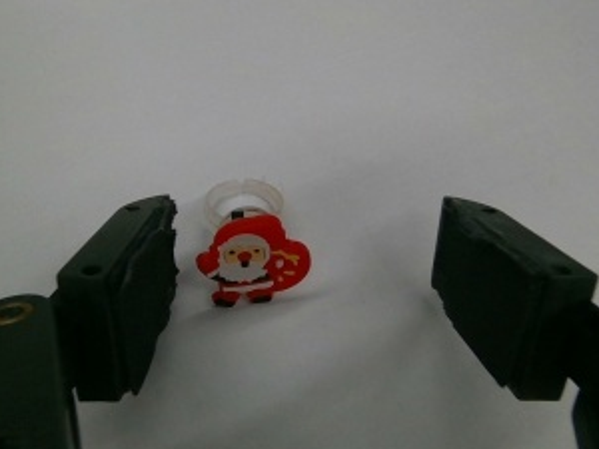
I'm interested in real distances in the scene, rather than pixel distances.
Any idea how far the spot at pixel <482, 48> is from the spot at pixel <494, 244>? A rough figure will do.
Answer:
Approx. 11 cm
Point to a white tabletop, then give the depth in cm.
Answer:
<354, 84>, 14 cm
